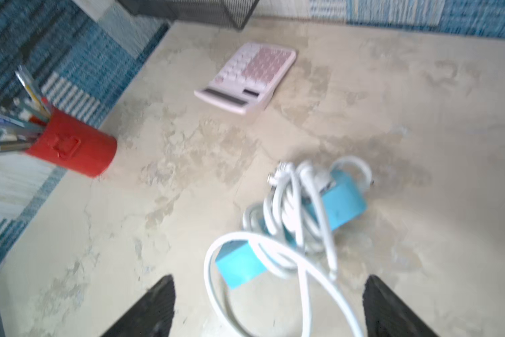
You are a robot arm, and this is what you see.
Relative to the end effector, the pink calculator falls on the left.
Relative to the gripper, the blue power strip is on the left.
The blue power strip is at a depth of 8.7 in.
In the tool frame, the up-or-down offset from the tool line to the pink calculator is 0.9 in up.
